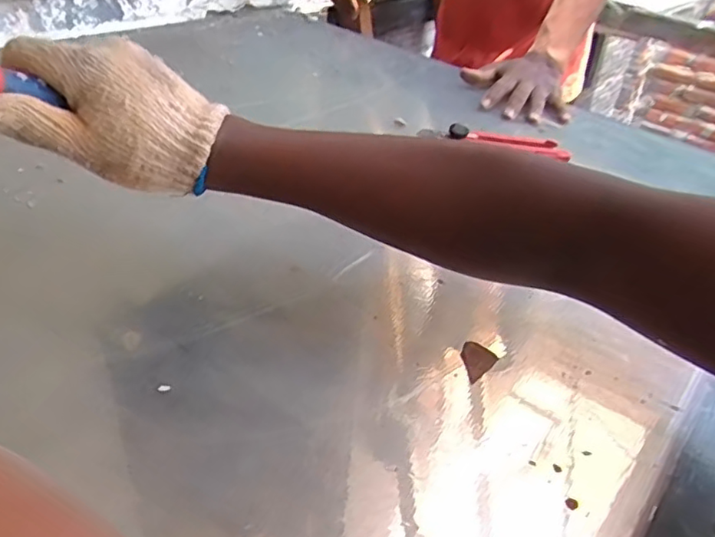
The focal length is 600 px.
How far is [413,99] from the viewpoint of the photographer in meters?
0.869

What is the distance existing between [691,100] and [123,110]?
2543mm

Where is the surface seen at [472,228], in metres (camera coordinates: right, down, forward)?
(0.074, -0.026, 0.389)

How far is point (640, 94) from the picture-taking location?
2.513 meters

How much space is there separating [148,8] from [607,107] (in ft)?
7.501

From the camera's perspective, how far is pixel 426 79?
849 millimetres

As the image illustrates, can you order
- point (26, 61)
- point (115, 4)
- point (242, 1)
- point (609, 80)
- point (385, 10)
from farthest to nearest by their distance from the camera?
point (609, 80) > point (385, 10) > point (242, 1) > point (115, 4) > point (26, 61)

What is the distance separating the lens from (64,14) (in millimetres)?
793

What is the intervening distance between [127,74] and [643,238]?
1.034 feet

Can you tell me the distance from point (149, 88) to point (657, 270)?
0.315 meters

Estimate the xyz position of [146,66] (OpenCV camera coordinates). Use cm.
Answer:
(-12.8, -12.3, 36.6)

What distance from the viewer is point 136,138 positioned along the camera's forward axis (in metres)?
0.354

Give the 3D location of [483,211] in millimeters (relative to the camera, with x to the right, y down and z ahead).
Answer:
(80, -36, 381)

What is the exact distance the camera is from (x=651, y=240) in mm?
346

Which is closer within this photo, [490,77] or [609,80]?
[490,77]

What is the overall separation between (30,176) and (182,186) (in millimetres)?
199

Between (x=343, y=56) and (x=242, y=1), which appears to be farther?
(x=242, y=1)

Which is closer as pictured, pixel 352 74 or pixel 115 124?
pixel 115 124

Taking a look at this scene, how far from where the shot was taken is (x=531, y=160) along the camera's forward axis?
0.371m

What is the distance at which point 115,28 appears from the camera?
86.1 cm

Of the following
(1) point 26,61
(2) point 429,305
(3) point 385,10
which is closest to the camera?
(1) point 26,61

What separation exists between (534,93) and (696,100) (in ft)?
6.320

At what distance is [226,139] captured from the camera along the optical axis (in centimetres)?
40.1
